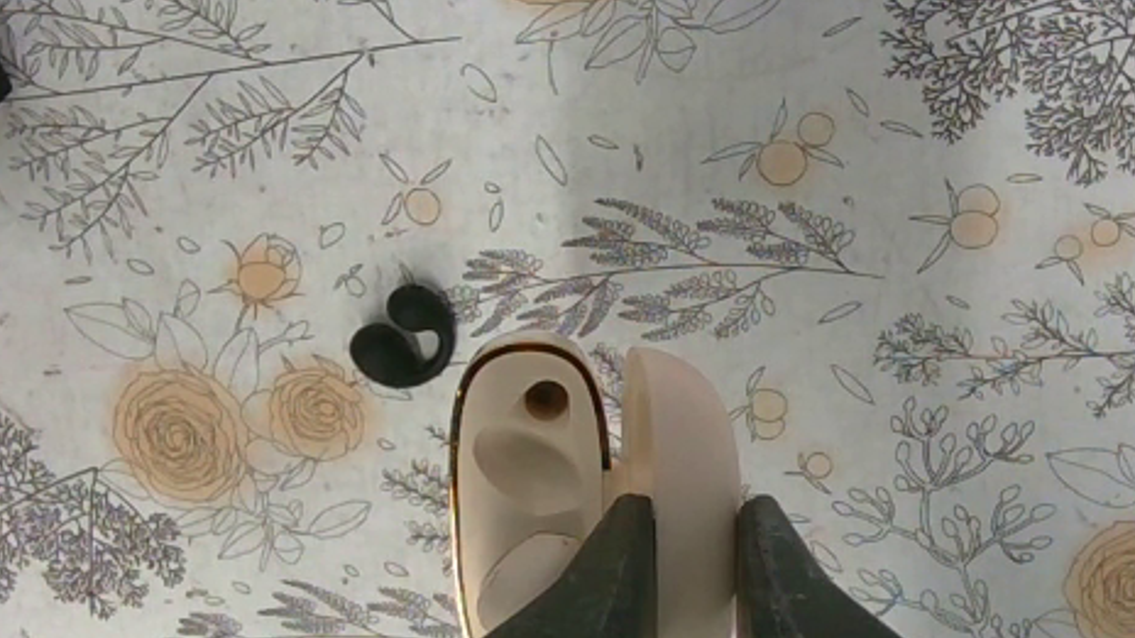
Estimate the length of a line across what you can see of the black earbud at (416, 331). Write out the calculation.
Physical span ≈ 2.7 cm
Edge pixels: (374, 380), (444, 301)
Span in pixels = √((444 − 374)² + (380 − 301)²) = 106 px
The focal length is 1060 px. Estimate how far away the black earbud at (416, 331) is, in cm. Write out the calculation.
Distance from the camera = focal length × physical span / span in pixels = 1060 × 2.7 / 106 = 27.0 cm
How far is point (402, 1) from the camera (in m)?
0.249
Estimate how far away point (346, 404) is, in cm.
28.1
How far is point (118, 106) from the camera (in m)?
0.264
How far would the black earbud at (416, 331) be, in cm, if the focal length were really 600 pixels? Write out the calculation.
Distance from the camera = focal length × physical span / span in pixels = 600 × 2.7 / 106 = 15.3 cm
